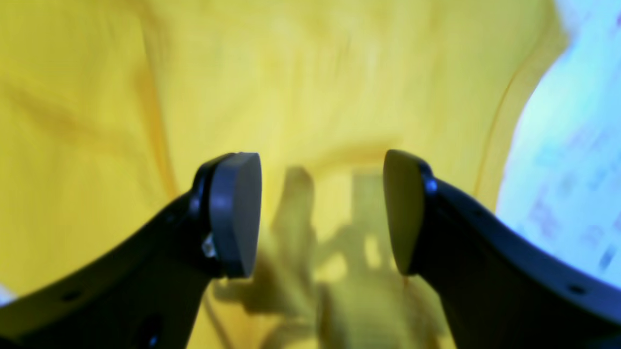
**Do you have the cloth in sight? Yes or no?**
Yes.

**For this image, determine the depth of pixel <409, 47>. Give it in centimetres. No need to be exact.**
Maybe 20 cm.

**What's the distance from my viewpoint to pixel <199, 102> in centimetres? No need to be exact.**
Roughly 20 cm from the viewpoint.

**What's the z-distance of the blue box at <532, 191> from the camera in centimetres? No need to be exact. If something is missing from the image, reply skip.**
skip

